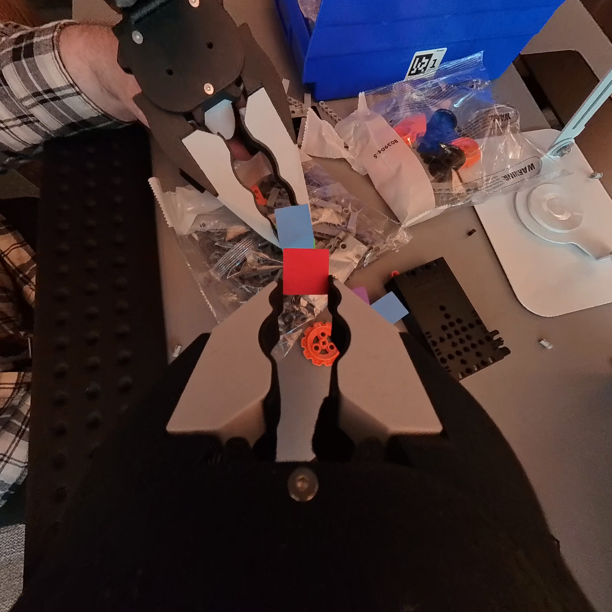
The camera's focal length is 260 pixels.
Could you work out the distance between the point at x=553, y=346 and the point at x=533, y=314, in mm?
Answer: 35
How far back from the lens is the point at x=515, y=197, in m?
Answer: 0.291
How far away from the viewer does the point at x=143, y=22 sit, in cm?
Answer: 15.0
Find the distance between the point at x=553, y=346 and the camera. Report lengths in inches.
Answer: 10.0
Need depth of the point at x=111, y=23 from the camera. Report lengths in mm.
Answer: 338
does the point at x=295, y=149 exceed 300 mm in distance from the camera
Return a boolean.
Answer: false
